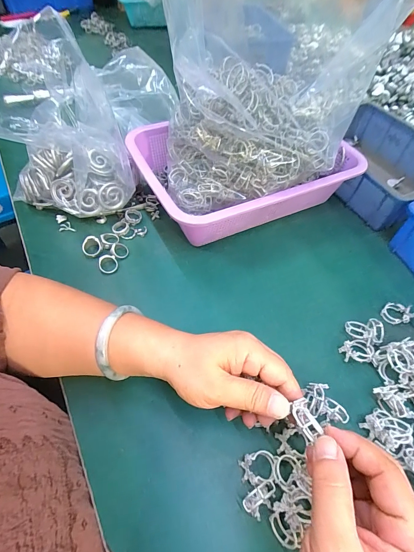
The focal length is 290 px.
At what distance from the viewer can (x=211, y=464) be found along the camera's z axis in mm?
258

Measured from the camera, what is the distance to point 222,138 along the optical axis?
328 millimetres

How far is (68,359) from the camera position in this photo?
10.44 inches

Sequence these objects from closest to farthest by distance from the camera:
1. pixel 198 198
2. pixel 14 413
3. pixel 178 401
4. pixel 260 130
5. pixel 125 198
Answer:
pixel 14 413 < pixel 178 401 < pixel 260 130 < pixel 198 198 < pixel 125 198

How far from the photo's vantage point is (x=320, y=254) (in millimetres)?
413

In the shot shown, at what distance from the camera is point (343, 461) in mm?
176

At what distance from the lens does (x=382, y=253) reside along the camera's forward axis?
419 millimetres

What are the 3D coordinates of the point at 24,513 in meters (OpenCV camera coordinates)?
(-0.105, 0.137, 0.167)

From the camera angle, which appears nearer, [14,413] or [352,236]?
[14,413]

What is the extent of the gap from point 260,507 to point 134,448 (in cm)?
11.8

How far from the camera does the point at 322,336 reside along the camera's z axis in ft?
1.106

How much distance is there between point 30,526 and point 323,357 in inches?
11.19

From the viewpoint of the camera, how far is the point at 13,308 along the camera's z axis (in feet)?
0.853

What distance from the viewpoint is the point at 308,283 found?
1.250ft

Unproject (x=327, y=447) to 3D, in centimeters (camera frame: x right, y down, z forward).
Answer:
(7.6, 10.8, 18.3)

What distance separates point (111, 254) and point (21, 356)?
16.4 centimetres

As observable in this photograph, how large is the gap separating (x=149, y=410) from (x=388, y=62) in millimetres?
847

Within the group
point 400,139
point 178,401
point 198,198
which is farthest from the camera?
point 400,139

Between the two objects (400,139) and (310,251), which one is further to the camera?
(400,139)

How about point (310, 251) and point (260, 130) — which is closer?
point (260, 130)

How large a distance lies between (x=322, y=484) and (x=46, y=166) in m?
0.458

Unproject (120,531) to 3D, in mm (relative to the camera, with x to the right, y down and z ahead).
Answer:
(-68, 202, 229)

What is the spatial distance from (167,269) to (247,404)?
8.43 inches
